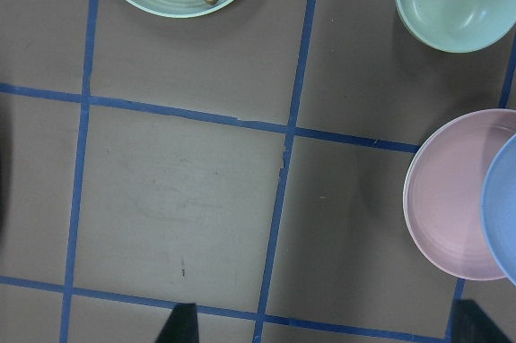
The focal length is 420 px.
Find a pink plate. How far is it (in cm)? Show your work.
Position in the image: (447, 169)
Endpoints: (446, 272), (477, 111)
Apparent size = √((477 − 446)² + (272 − 111)²) = 164 px
Actual size ≈ 19.1 cm
Distance from the camera = focal length × actual size / apparent size = 420 × 19.1 / 164 = 48.9 cm
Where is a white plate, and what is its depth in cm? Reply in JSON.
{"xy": [164, 1], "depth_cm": 46.3}
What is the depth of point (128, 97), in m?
0.485
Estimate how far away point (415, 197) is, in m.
0.495
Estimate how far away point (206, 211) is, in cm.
50.5
